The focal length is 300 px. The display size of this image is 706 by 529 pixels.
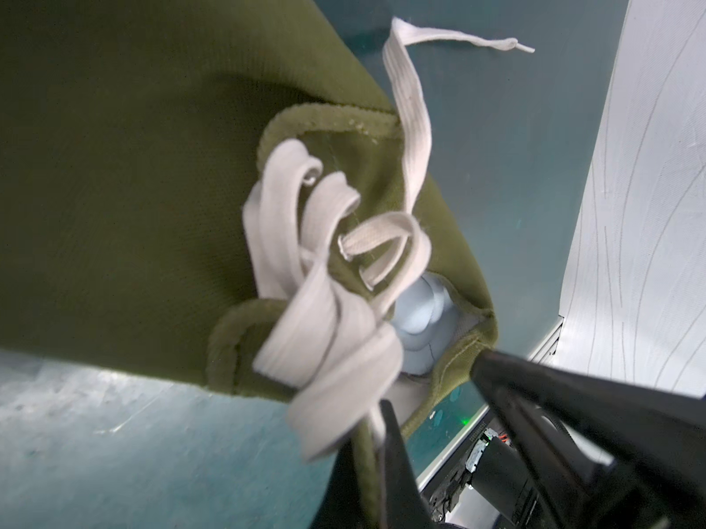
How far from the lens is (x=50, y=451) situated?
0.319 ft

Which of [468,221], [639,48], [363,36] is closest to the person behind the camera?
[363,36]

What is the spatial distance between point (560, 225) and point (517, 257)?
0.387 feet

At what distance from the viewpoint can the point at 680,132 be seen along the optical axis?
0.34 metres

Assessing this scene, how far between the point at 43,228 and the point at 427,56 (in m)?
0.16

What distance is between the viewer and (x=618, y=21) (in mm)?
309

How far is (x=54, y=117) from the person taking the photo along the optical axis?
7.5cm

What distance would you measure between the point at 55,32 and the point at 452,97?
6.52 inches

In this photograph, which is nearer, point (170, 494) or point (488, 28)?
point (170, 494)

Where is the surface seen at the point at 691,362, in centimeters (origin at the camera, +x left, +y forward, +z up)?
(-49.0, 40.5, -13.2)

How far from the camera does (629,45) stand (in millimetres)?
352

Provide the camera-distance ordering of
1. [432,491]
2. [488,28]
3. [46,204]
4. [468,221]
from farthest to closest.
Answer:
[432,491], [468,221], [488,28], [46,204]

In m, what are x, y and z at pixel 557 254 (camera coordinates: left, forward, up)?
(-0.275, 0.383, 0.013)

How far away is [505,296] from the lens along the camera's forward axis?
0.30 metres

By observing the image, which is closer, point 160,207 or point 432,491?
point 160,207

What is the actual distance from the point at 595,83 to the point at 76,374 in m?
0.47

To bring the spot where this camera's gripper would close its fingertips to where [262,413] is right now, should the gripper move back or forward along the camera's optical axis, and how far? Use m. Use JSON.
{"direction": "forward", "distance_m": 0.049}

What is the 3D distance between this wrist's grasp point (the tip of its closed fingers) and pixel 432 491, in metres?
0.28

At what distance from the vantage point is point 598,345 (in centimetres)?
48.6

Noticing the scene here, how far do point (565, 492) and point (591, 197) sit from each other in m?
0.46

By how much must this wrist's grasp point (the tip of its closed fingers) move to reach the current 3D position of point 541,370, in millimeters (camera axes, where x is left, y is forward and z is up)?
(-72, 21, 8)

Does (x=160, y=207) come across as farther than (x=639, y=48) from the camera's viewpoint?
No

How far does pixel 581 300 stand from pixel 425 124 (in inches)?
21.02

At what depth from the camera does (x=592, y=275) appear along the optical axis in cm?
45.9

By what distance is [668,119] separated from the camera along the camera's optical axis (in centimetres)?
34.8

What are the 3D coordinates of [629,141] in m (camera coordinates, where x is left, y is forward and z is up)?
(-0.377, 0.380, 0.157)

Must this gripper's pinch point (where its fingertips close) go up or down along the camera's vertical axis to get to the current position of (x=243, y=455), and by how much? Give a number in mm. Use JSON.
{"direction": "down", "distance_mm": 37}
